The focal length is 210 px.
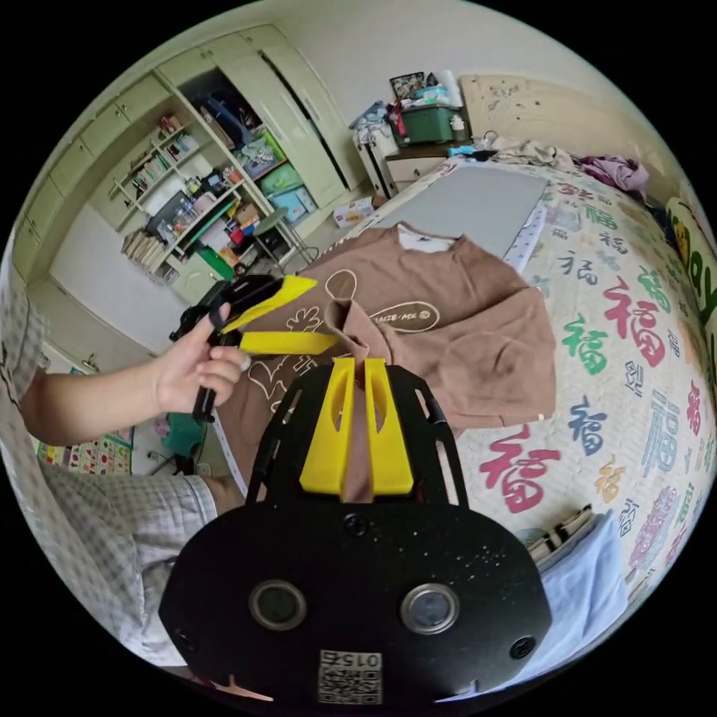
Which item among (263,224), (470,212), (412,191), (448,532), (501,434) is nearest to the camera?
(448,532)

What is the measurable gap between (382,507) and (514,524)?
391mm

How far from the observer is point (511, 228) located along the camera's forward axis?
1.649ft

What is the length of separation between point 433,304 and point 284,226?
2454 millimetres

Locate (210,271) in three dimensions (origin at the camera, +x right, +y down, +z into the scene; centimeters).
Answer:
(-173.6, -108.2, 193.9)

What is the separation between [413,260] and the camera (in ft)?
1.83

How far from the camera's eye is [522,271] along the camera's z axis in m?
0.44

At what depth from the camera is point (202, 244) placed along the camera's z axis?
190.6cm

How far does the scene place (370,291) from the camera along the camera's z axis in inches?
22.45

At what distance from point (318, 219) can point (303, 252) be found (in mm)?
655

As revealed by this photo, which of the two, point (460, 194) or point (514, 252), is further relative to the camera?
point (460, 194)

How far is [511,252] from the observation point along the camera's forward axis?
0.47m

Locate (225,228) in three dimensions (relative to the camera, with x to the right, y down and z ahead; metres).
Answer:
(-1.705, -1.726, 2.008)

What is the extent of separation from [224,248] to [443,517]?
3109 mm

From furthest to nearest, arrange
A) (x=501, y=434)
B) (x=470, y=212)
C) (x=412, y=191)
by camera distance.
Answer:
1. (x=412, y=191)
2. (x=470, y=212)
3. (x=501, y=434)

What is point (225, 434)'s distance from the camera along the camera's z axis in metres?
0.55

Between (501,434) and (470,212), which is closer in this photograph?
(501,434)

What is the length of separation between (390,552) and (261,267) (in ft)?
10.22

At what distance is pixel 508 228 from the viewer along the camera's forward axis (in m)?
0.51

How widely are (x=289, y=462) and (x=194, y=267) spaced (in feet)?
9.10

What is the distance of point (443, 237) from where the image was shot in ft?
1.90

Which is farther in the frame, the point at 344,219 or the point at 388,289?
the point at 344,219

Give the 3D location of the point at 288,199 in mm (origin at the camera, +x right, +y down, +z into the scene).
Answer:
(-899, -2071, 2082)
